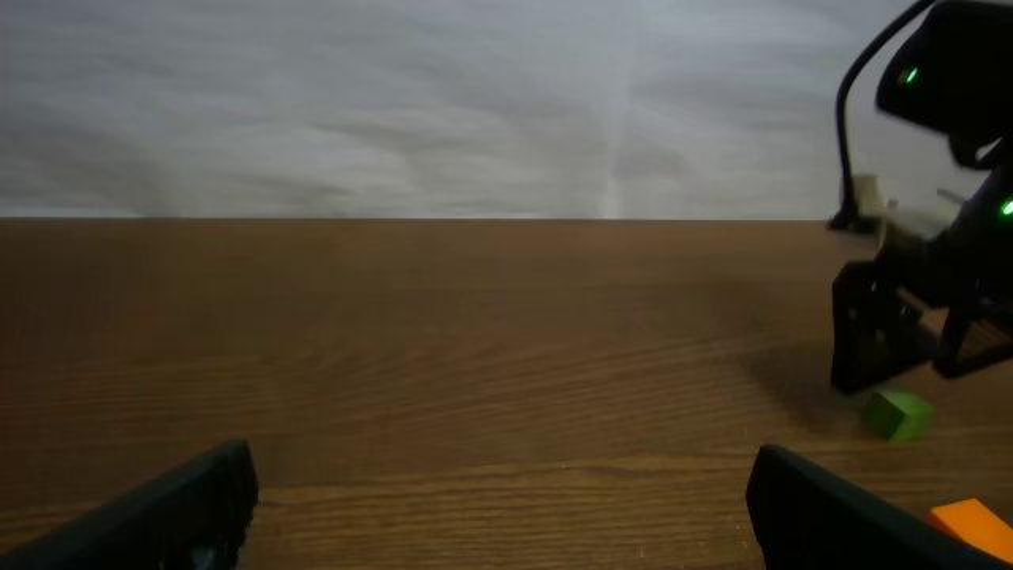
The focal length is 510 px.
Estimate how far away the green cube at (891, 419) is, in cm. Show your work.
True span ≈ 3.4 cm
Opposite edges: (882, 436), (907, 393)
Apparent span = √((907 − 882)² + (436 − 393)²) = 50 px
Distance from the camera = focal length × true span ÷ apparent span = 510 × 3.4 ÷ 50 = 34.7 cm
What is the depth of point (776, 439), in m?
0.350
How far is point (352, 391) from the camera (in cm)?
36.5
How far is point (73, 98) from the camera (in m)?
0.527
